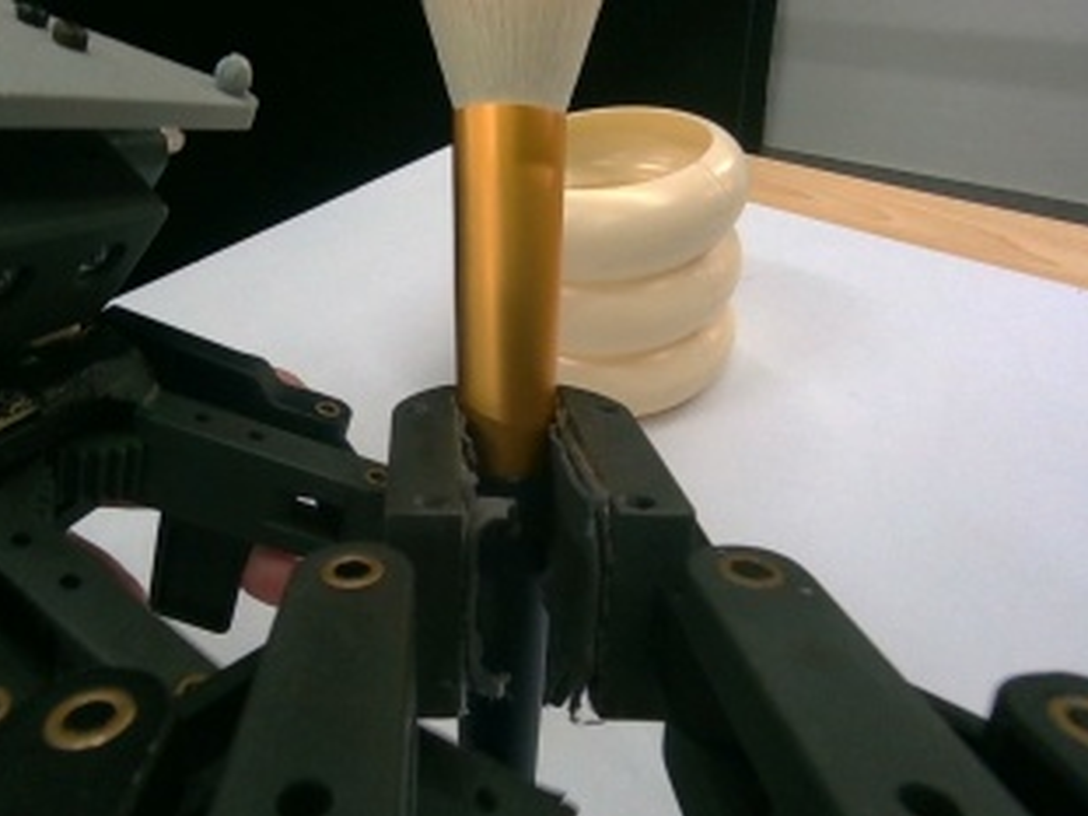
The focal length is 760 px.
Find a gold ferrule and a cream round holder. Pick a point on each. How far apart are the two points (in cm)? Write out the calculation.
Gold ferrule: pixel (505, 134), depth ~ 8.5 cm
Cream round holder: pixel (676, 236), depth ~ 25.7 cm
Difference in the image plane ~ 8.0 cm
Depth difference = 25.7 - 8.5 = 17.2 cm
Total distance = sqrt(difference in the image plane**2 + depth difference**2) = sqrt(8.0**2 + 17.2**2) = 19.0 cm
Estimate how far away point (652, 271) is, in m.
0.265
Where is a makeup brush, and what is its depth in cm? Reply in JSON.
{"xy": [512, 43], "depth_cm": 8.2}
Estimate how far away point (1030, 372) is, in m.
0.294
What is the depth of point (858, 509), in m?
0.257
